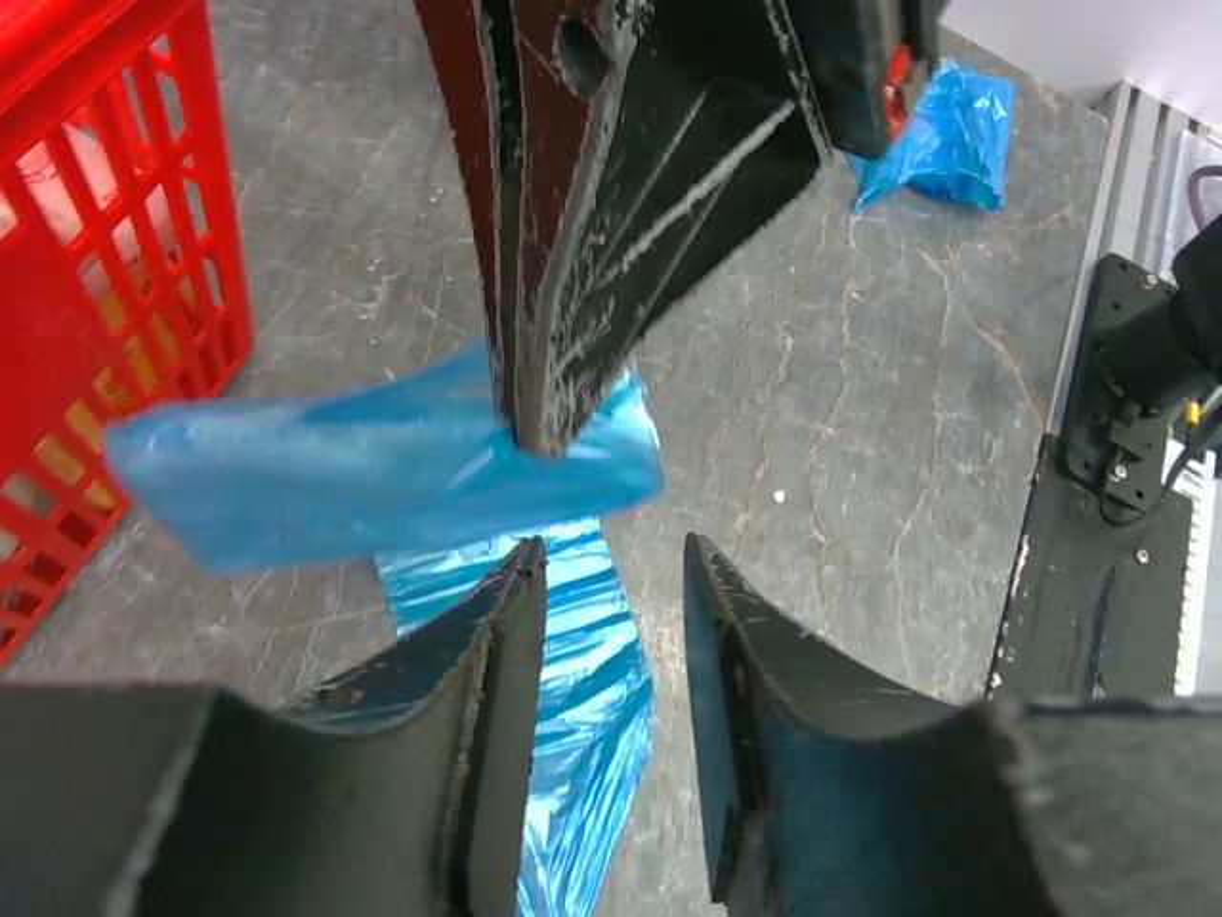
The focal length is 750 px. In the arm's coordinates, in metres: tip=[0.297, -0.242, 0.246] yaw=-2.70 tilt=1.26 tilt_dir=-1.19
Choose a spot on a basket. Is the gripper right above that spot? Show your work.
Basket: at (125, 310)
Spot straight below the gripper: (528, 681)
Offset right in the picture ≈ -0.153 m
Offset up in the picture ≈ 0.107 m
Picture right, in the arm's axes = (cos(yaw), sin(yaw)) = (cos(-2.70), sin(-2.70)) = (-0.904, -0.427)
Picture up, in the arm's axes = (-sin(yaw), cos(yaw)) = (0.427, -0.904)
Move = offset right · picture right + offset up · picture up = -0.153 · (-0.904, -0.427) + 0.107 · (0.427, -0.904) = (0.184, -0.031) m
New position = tip + move = (0.297, -0.242) + (0.184, -0.031) = (0.481, -0.273) m
Distance to move = √(0.184² + (-0.031)²) = 0.187 m
Lined up (within 0.02 m)? 0.187 ≥ 0.02, so no
